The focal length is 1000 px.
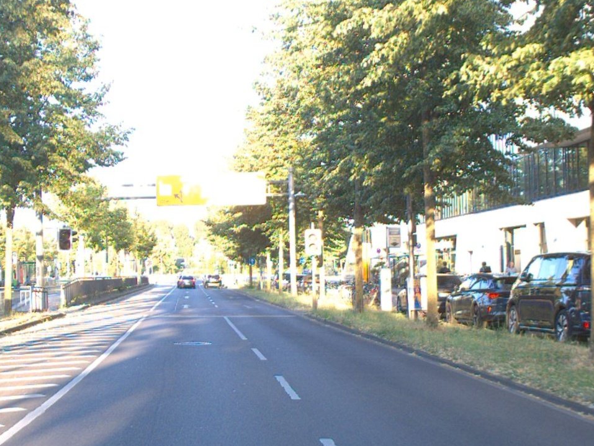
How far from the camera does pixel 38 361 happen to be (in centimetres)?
1702

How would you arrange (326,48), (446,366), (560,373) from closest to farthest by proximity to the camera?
1. (560,373)
2. (446,366)
3. (326,48)

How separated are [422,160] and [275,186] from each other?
1633 inches

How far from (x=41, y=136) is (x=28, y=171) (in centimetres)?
119

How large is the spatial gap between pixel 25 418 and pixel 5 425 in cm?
38

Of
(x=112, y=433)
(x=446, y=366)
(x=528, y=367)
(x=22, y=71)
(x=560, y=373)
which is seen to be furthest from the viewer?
(x=22, y=71)

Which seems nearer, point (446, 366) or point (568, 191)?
point (446, 366)

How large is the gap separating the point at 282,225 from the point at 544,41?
51.1 metres

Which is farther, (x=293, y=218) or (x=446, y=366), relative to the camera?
(x=293, y=218)

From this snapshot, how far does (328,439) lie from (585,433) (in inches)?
96.4

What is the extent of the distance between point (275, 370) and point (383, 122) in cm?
1278

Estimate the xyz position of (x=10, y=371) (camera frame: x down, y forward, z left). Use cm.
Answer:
(222, 1539, 449)

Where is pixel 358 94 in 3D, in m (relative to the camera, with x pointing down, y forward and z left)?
(-3.14, 26.02, -1.56)

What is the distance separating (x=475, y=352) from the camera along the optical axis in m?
17.0

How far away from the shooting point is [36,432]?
940 centimetres

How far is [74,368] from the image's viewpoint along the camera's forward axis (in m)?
16.2

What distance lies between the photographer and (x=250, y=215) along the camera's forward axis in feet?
215

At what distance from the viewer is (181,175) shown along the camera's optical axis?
58474mm

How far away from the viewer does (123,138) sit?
33.7 meters

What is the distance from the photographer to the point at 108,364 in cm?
1664

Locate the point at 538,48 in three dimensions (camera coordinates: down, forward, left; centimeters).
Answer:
(-217, 1359, -316)

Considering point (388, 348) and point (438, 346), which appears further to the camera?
point (388, 348)

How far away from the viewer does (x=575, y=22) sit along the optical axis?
13.6 m
